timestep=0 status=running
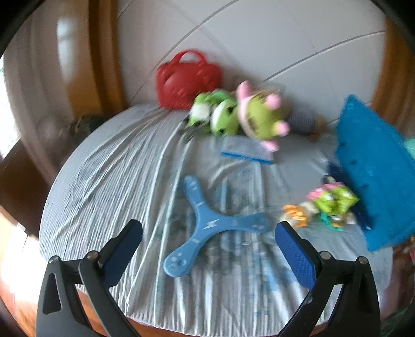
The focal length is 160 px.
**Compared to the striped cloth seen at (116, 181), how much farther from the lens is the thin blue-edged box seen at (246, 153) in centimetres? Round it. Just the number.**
9

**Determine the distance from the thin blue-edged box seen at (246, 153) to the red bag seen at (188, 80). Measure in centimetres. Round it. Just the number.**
37

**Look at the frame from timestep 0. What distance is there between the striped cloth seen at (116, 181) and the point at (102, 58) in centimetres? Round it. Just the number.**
63

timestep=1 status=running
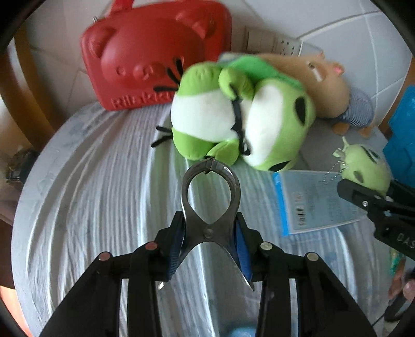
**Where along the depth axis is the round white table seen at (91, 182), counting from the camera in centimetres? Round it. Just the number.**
22

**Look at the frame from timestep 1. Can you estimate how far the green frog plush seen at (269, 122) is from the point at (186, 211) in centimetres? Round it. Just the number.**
13

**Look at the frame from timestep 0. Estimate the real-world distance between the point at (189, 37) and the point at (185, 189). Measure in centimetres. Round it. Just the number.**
66

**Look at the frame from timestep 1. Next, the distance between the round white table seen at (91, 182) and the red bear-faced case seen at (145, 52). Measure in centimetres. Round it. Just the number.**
23

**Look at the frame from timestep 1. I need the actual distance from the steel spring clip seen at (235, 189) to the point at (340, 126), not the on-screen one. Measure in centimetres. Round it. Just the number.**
38

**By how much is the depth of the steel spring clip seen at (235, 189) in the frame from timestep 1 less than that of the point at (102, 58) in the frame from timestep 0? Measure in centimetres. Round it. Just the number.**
36

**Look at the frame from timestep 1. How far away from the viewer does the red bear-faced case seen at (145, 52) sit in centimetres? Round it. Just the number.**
18

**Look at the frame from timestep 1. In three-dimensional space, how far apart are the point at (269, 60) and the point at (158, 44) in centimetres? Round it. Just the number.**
20

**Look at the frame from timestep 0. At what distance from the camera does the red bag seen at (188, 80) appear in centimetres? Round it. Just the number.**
55

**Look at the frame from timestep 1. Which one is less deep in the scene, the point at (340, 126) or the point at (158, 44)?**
point at (158, 44)

